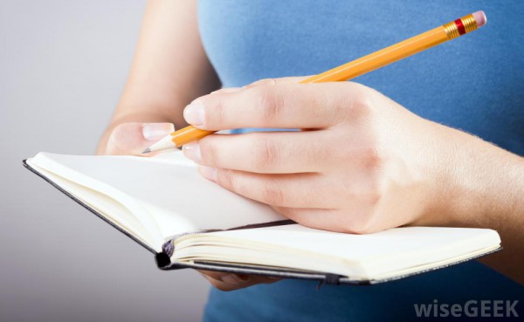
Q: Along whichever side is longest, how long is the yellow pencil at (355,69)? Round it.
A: Around 18 centimeters long.
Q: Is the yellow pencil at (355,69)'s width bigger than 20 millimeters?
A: no
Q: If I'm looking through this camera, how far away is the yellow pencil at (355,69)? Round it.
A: Maybe 42 centimeters.
